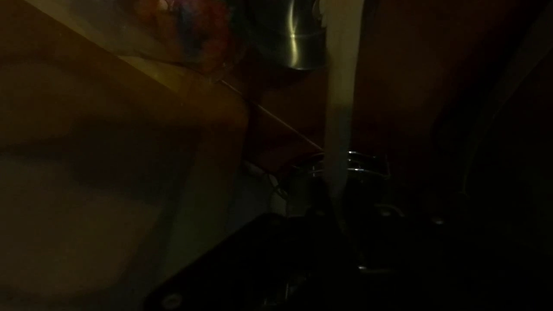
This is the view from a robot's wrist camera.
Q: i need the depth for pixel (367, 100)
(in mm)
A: I'd estimate 305 millimetres.
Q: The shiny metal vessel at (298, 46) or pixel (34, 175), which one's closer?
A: Pixel (34, 175) is closer to the camera.
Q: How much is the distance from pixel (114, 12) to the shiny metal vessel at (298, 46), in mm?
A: Around 132 millimetres.
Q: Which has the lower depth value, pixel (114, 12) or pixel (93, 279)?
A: Pixel (93, 279), it seems.
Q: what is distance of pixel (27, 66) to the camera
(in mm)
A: Its depth is about 192 millimetres.
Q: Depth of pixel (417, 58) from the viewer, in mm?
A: About 264 millimetres.
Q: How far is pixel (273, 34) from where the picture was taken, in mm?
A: 221 millimetres, roughly.
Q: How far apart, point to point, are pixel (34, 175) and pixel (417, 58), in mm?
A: They're about 278 millimetres apart.
